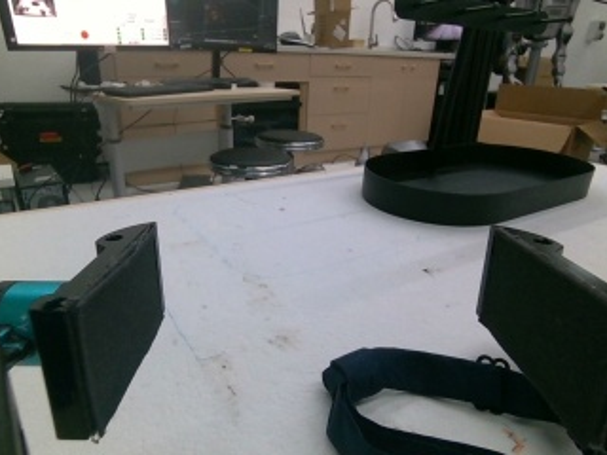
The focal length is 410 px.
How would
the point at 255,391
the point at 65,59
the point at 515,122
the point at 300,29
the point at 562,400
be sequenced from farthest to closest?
the point at 300,29, the point at 65,59, the point at 515,122, the point at 255,391, the point at 562,400

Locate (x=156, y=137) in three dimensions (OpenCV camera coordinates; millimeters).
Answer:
(-671, -411, 1842)

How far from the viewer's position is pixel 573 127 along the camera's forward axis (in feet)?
6.324

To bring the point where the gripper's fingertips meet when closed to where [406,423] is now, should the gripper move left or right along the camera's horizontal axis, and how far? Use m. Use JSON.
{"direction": "right", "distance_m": 0.038}

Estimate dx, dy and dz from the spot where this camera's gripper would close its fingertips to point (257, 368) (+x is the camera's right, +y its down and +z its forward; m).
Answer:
(-0.025, 0.059, 0.079)

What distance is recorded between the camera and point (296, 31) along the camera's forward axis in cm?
317.0

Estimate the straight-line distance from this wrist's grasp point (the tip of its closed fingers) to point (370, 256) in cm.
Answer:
20.1

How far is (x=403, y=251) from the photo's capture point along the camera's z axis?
1.055 feet

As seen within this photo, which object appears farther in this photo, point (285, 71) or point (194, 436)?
point (285, 71)

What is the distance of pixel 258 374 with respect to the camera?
189 mm

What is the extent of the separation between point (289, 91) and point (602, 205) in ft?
5.021

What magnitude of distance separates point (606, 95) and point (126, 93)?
6.813ft

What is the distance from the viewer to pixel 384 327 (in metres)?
0.229

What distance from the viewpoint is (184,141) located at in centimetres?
195.1

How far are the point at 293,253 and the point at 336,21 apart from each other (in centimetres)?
324.9

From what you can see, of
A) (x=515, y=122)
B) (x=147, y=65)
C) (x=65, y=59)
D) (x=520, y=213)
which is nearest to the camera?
(x=520, y=213)

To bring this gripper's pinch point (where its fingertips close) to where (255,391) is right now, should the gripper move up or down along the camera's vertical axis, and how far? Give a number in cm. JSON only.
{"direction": "down", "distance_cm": 6.4}

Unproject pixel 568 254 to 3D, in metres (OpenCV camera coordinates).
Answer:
(0.205, 0.021, 0.329)

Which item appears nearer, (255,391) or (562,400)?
(562,400)

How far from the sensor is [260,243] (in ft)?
1.054

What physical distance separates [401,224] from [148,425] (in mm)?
275

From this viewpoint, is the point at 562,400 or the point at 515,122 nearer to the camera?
the point at 562,400

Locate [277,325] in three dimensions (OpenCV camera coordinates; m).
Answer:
(-0.014, 0.053, 0.225)

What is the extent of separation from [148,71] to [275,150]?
1.158m

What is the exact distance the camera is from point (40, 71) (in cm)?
254.5

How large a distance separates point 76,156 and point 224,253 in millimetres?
2486

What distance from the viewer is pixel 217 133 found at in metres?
2.060
